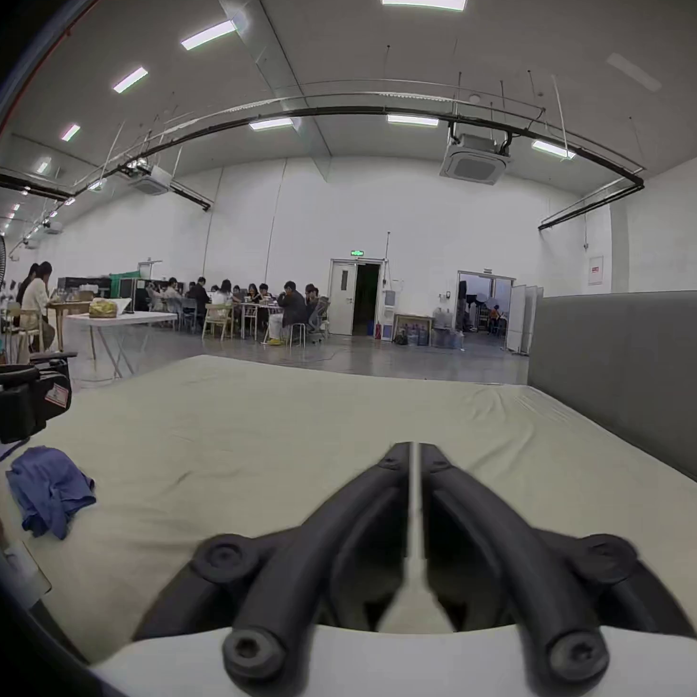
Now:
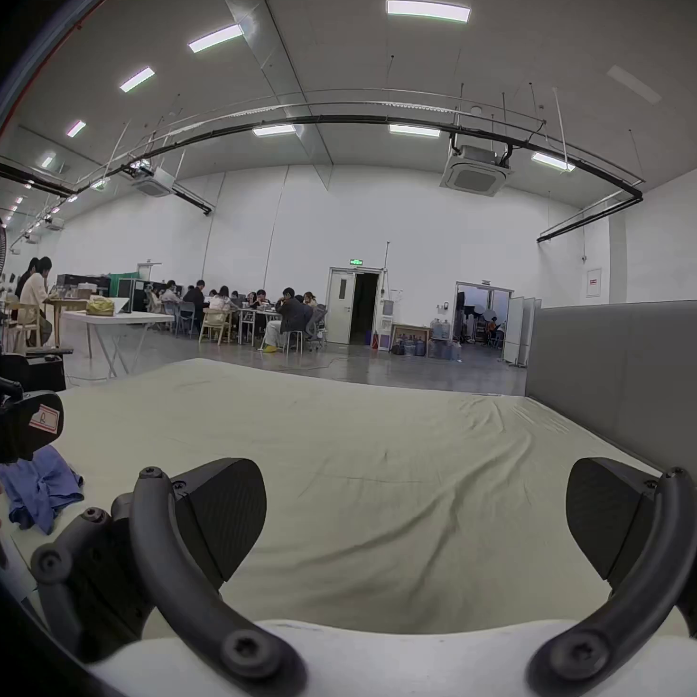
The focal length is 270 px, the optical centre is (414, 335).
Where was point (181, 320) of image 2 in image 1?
[183, 317]
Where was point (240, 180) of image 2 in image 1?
[238, 174]
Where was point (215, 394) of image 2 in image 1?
[221, 390]
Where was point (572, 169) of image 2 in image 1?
[572, 156]
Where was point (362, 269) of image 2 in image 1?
[363, 259]
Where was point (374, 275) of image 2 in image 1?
[375, 266]
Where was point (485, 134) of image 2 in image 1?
[484, 123]
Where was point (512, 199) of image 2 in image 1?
[513, 187]
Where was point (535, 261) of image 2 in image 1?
[536, 249]
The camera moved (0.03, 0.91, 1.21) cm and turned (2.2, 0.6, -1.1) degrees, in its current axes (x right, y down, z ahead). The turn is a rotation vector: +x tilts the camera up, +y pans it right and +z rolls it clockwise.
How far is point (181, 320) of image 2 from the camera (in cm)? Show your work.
Match in image 1: (183, 317)
Lens distortion: too large to triangulate
Estimated depth ~ 454.3 cm
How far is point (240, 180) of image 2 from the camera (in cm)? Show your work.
Match in image 1: (238, 174)
Lens distortion: too large to triangulate
Estimated depth ~ 661.6 cm
